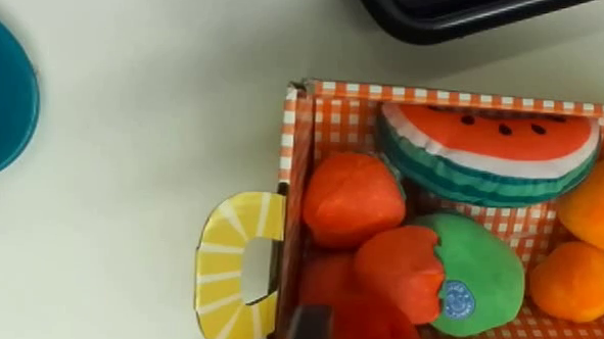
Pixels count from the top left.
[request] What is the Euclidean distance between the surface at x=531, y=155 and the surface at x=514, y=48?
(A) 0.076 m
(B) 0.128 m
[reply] (A) 0.076 m
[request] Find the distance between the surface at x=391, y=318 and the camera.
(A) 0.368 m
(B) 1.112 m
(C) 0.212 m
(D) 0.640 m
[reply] (A) 0.368 m
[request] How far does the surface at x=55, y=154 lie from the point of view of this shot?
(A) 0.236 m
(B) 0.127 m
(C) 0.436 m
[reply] (C) 0.436 m
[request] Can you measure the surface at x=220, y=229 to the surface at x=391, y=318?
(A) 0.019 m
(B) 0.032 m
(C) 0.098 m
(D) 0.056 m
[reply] (C) 0.098 m
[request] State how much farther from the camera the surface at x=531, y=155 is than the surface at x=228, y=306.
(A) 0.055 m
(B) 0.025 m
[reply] (A) 0.055 m
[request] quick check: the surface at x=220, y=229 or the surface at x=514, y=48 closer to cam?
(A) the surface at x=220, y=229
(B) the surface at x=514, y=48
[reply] (A) the surface at x=220, y=229
